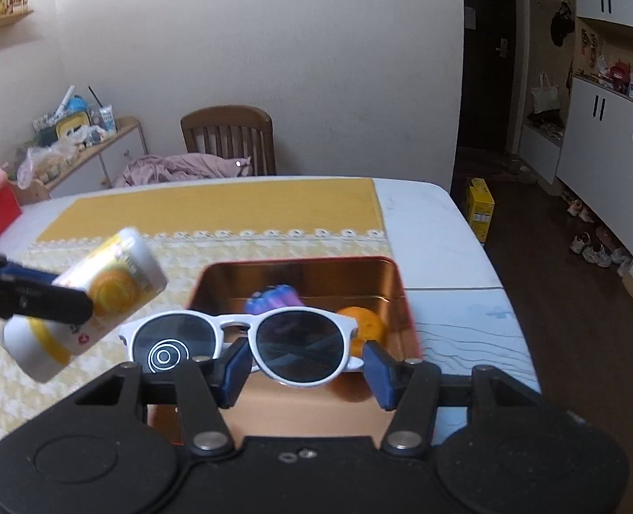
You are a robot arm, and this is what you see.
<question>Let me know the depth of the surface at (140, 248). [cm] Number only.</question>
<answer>15.7</answer>
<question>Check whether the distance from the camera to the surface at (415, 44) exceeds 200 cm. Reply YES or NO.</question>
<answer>NO</answer>
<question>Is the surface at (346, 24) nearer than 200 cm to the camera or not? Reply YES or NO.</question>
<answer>YES</answer>
